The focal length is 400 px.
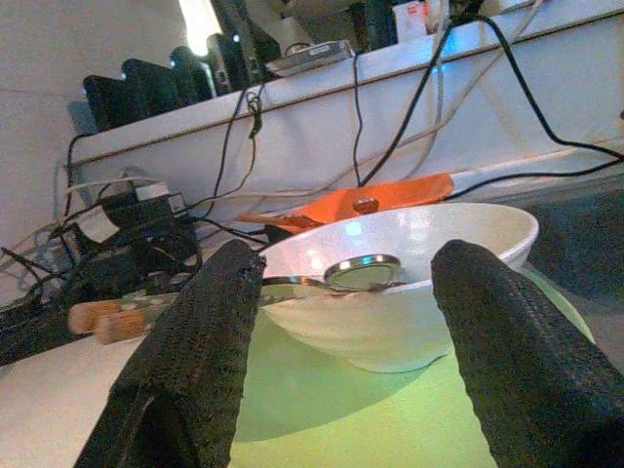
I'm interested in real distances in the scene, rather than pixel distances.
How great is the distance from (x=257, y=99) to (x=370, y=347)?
1.554 ft

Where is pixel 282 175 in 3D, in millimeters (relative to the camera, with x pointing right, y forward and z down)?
(-51, 628, -96)

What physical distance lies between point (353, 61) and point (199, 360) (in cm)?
55.3

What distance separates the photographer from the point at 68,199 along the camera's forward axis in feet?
2.168

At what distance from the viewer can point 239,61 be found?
2.118 ft

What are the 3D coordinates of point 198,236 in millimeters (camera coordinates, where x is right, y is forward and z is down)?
(-193, 656, 2)

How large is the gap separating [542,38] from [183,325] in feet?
1.996

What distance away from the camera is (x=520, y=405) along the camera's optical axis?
0.063m

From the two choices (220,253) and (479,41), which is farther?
(479,41)

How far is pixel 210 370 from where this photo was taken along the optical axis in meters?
0.066

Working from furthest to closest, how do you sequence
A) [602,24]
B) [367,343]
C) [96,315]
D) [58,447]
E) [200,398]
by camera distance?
[602,24] → [58,447] → [367,343] → [96,315] → [200,398]

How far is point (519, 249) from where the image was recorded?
0.168 m

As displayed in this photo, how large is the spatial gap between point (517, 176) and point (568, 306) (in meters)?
0.398

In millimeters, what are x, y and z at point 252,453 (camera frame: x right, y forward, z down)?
(-26, 167, 93)

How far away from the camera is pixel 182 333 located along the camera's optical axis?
0.068 m

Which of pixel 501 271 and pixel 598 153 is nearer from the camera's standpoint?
pixel 501 271

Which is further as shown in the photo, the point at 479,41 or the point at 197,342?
the point at 479,41

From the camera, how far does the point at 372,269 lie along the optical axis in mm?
231

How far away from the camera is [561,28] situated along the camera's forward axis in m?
0.502

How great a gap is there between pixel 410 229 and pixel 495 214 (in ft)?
0.192

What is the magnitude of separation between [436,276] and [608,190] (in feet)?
1.586

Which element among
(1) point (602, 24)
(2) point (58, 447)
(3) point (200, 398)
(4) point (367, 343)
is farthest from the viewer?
(1) point (602, 24)

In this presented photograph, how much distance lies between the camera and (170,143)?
66.6 centimetres
